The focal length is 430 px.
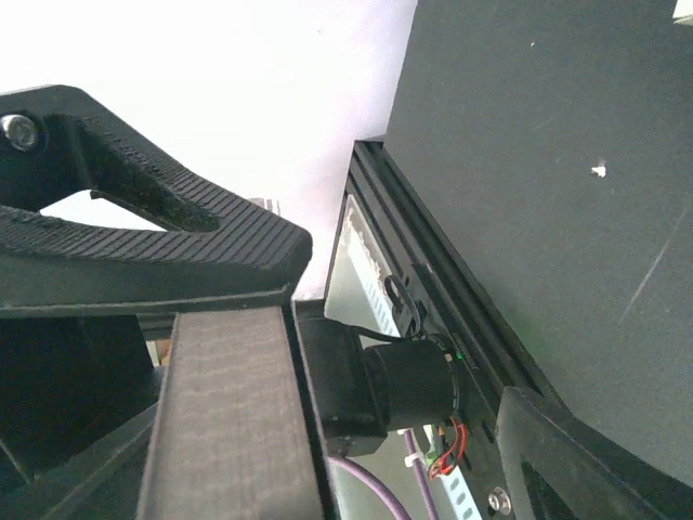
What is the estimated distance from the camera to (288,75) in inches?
18.17

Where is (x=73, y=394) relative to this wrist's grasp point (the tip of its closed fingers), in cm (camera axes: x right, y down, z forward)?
(-7.5, 0.3, 1.8)

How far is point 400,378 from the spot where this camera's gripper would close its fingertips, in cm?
20.2

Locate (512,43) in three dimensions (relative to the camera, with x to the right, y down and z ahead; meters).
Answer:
(0.104, -0.132, 0.255)

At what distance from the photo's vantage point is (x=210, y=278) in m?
0.062

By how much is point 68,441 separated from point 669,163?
235mm

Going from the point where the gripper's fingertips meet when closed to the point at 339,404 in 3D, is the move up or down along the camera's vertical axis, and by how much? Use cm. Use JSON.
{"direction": "down", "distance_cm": 5.2}

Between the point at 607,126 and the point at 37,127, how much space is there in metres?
0.221

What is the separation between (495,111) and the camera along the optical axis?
0.275 meters

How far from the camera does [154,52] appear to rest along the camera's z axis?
0.417m

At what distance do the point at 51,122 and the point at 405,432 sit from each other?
381 mm

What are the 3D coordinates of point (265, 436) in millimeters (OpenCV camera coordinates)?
(-8, 18, 43)

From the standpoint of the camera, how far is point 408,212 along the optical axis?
404mm

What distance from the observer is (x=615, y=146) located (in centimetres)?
19.4

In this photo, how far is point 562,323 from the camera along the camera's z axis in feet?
0.752

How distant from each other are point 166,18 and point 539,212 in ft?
1.252

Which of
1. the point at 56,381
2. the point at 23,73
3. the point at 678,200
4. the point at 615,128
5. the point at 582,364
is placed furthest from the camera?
the point at 23,73

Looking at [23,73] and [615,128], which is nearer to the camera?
[615,128]

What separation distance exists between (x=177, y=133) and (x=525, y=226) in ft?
1.285

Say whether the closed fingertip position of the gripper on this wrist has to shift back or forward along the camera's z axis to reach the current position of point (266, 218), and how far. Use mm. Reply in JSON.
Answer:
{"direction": "back", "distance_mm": 22}

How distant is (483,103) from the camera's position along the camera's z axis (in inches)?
11.25

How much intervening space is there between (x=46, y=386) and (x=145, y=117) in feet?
1.386

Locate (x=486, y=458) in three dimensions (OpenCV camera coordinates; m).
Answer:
(0.098, 0.133, 0.284)

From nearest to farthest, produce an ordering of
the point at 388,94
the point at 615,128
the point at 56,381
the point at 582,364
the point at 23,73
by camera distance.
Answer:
1. the point at 56,381
2. the point at 615,128
3. the point at 582,364
4. the point at 23,73
5. the point at 388,94

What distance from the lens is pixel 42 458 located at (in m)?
0.107

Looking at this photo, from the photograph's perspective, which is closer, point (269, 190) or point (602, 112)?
point (602, 112)

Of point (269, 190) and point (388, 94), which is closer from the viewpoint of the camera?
point (388, 94)
